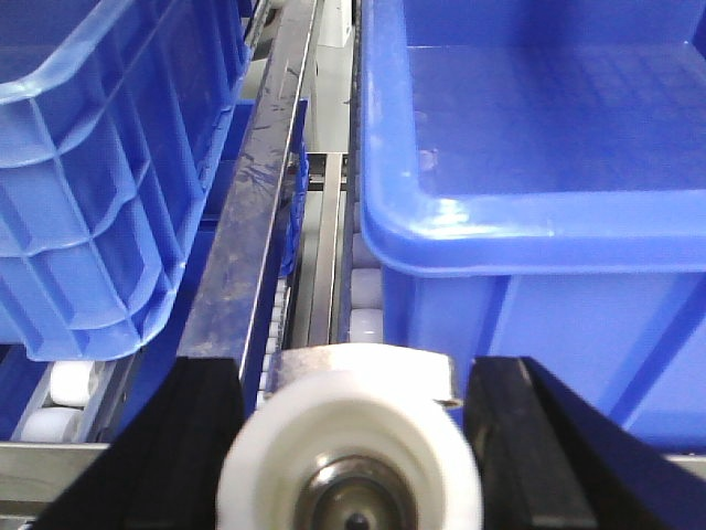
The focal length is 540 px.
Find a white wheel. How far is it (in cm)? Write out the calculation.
Location: (74, 382)
Opposite edges: (50, 384), (96, 384)
Size in pixels = 96 - 50 = 46 px
True size ≈ 2.9 cm
Distance from the camera = focal length × true size / size in pixels = 540 × 2.9 / 46 = 34.0 cm
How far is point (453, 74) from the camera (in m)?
0.533
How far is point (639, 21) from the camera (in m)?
0.535
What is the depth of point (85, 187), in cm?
24.9
